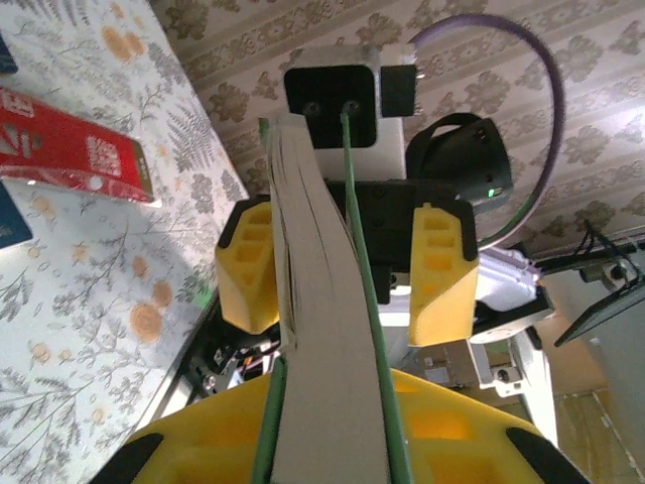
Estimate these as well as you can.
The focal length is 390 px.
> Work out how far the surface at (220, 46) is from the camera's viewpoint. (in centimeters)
63.3 centimeters
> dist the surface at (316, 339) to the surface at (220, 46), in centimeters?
67.6 centimeters
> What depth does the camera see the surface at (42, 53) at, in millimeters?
358 millimeters
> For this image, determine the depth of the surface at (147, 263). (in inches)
16.1 inches
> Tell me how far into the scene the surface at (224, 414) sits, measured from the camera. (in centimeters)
7.2 centimeters
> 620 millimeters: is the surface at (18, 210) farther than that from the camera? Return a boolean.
False
